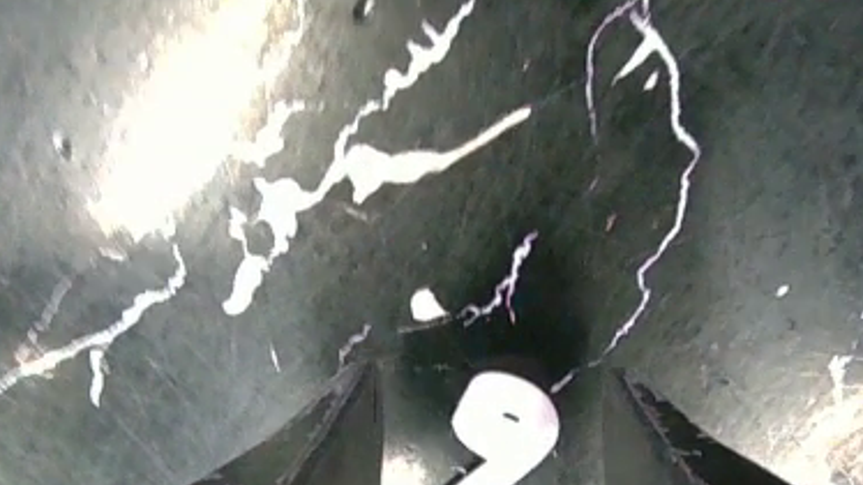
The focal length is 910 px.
The white earbud has a depth from the camera of 161 mm.
